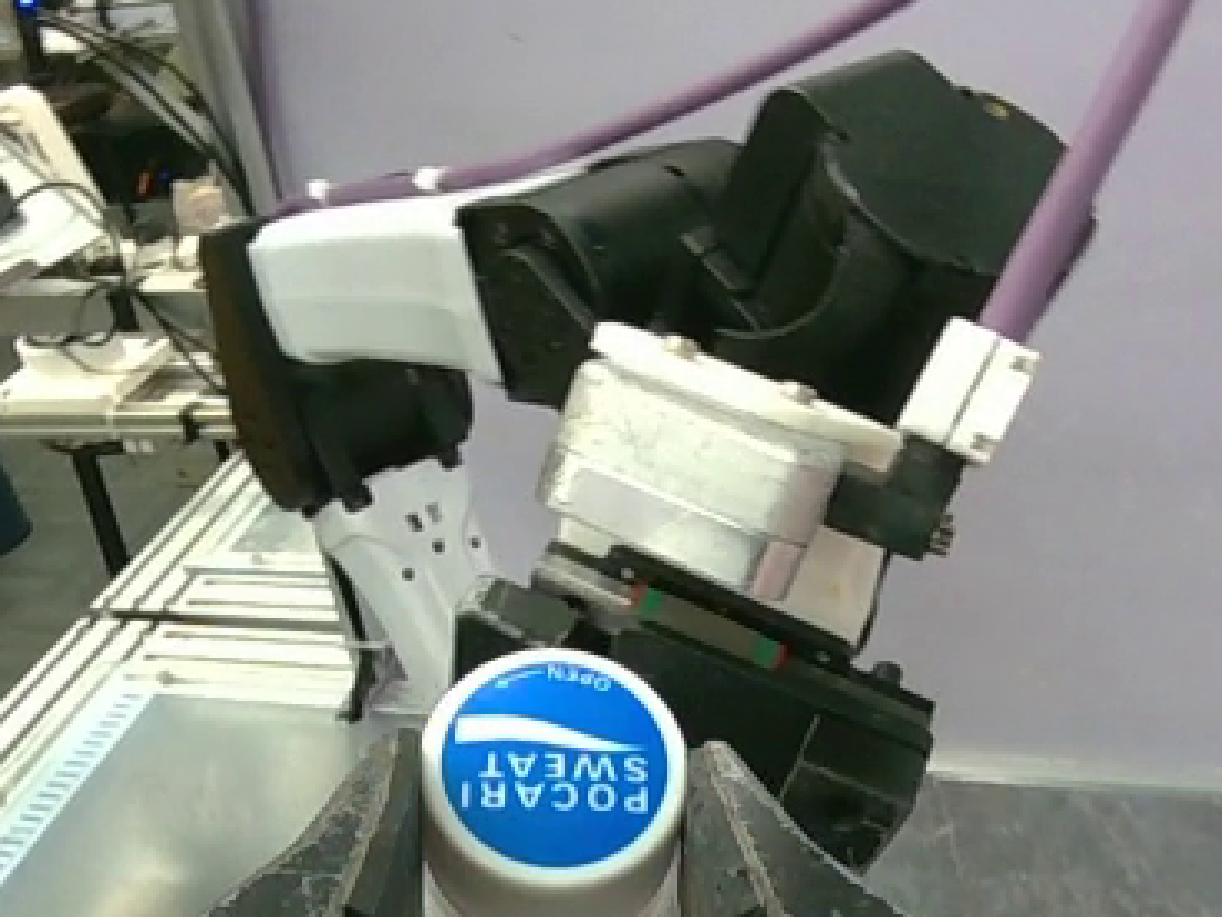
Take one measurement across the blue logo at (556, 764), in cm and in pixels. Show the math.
Physical size ≈ 2.3 cm
Endpoints: (443, 764), (665, 764)
Apparent size = 665 - 443 = 222 px
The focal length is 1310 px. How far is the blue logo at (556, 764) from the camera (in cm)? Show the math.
Distance from the camera = focal length · physical size / apparent size = 1310 · 2.3 / 222 = 13.6 cm
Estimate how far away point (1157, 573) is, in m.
0.778
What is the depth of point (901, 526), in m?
0.193
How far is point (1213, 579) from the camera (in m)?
0.771
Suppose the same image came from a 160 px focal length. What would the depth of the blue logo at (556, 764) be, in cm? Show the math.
Distance from the camera = focal length · physical size / apparent size = 160 · 2.3 / 222 = 1.7 cm
